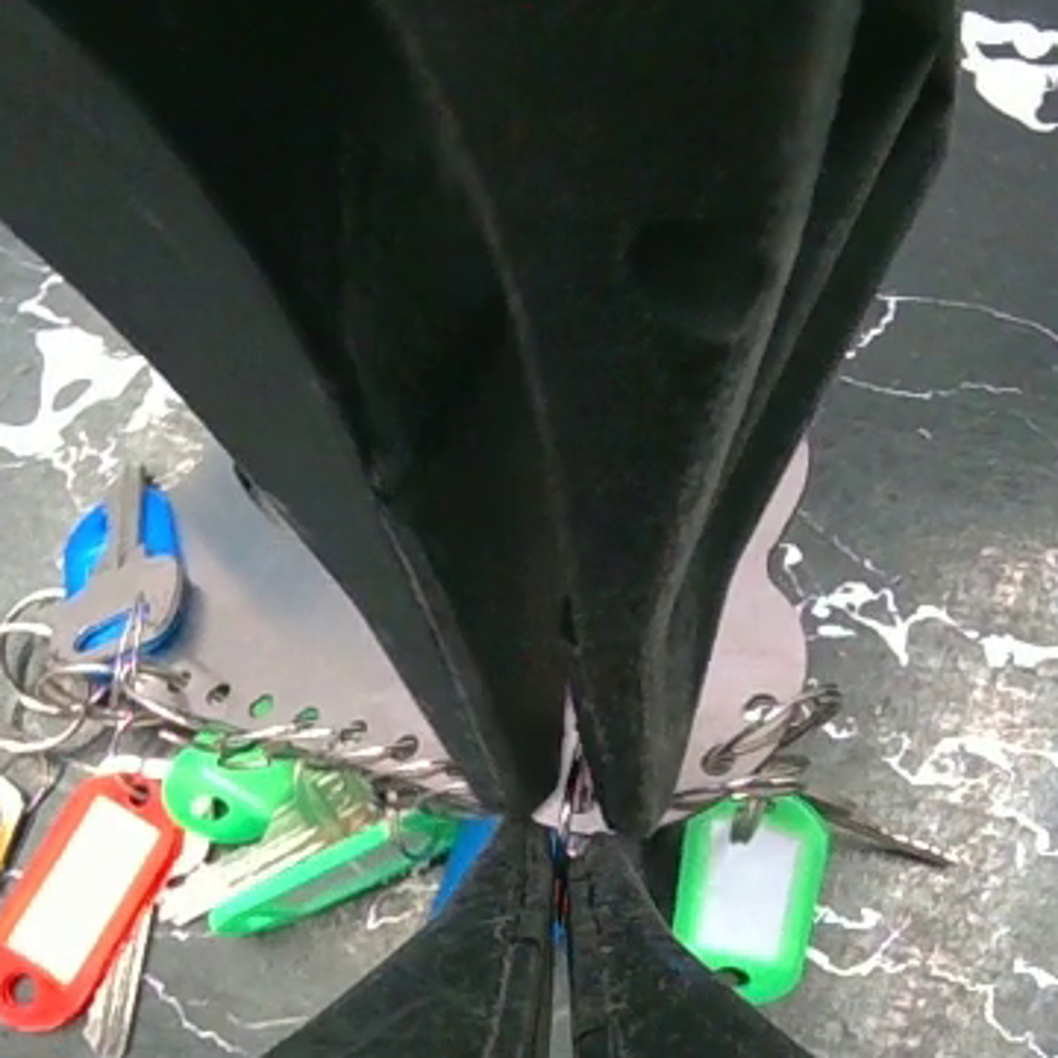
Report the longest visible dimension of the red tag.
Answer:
1.9 inches.
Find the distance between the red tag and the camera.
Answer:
8.8 inches.
